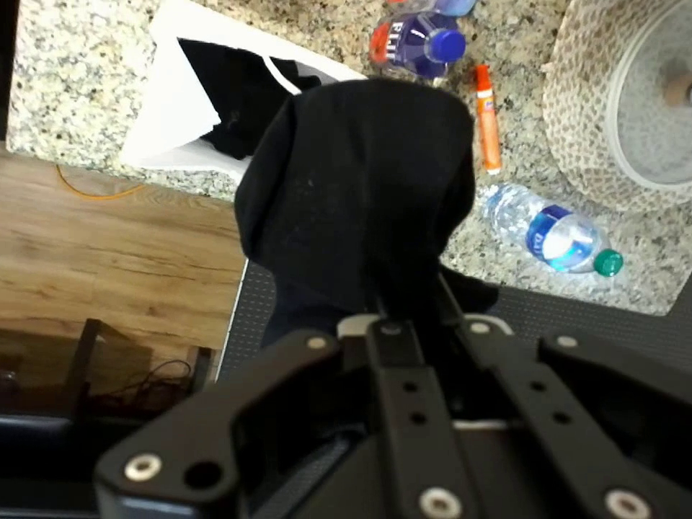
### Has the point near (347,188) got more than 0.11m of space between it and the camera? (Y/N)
Y

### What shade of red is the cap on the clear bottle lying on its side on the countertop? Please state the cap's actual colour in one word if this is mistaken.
Green

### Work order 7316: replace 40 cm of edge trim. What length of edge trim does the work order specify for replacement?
The work order specifies 40 cm of edge trim.

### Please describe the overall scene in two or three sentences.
A black mechanical gripper is holding a piece of black fabric near a speckled, granite-like countertop. On the countertop are plastic bottles, a slim orange tube-shaped item, a white sheet-like item with black material on it, and a round object with a woven texture.

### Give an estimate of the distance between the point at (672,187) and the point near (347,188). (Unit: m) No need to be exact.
0.73m

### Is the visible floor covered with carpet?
No, the visible floor has a wood-grain surface.

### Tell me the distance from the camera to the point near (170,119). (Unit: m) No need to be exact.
0.36m

